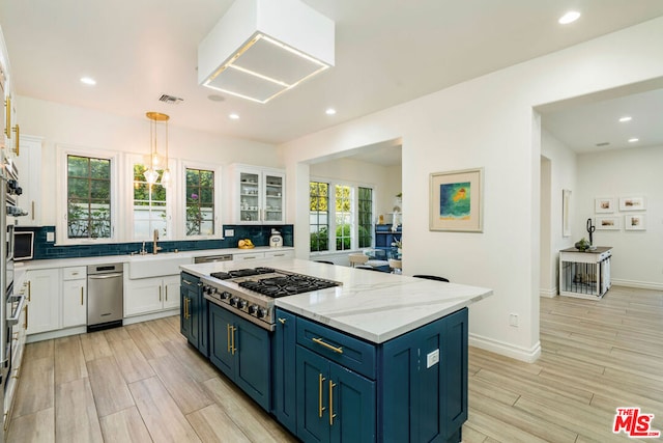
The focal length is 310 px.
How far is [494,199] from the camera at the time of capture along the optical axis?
3232mm

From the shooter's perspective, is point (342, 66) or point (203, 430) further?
point (342, 66)

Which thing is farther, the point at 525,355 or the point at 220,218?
the point at 220,218

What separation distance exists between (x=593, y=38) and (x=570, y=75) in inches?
11.3

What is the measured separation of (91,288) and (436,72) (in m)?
4.71

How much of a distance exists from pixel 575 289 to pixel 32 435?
297 inches

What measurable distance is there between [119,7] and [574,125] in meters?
5.91

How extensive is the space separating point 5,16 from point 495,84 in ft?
13.7

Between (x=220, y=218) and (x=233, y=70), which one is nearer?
(x=233, y=70)

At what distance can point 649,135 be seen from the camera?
5.36 m

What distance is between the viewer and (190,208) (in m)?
5.10

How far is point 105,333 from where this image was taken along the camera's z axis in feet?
12.6

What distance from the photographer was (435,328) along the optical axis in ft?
5.65

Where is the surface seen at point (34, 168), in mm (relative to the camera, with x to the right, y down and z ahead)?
(-3439, -612, 3615)

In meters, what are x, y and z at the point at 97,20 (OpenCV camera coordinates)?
(-1.77, -1.52, 2.36)

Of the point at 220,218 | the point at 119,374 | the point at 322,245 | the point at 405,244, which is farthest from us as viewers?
the point at 322,245

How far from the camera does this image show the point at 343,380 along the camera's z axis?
61.1 inches

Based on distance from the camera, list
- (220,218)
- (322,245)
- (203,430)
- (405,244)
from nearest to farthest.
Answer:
(203,430) < (405,244) < (220,218) < (322,245)

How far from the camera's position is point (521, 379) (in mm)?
2715

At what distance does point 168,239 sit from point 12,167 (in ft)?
8.16

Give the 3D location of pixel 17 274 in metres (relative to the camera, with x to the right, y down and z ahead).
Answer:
(-2.79, 0.47, 2.77)

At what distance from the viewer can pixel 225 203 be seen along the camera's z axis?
5.46m

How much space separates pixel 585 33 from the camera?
8.32ft
